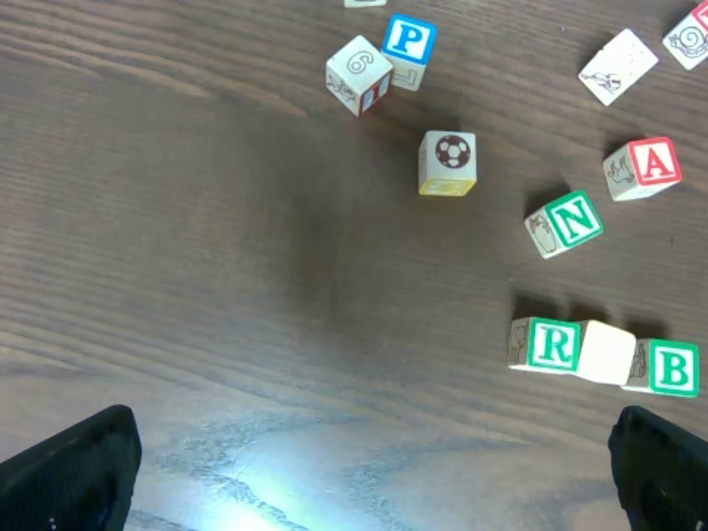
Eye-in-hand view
[request] What's the distance between the gripper's fingertips and the blue-lettered cube at pixel (412, 34)? Roughly is fine.
[reply] Approximately 27 centimetres
[request] How far is the block at pixel (359, 71) from where the picture was taken? Roughly is fine.
[reply] Approximately 29 centimetres
[request] Aligning with the block at pixel (359, 71). Lateral correction? Vertical correction? Roughly is fine.
[reply] 1 centimetre to the left and 5 centimetres up
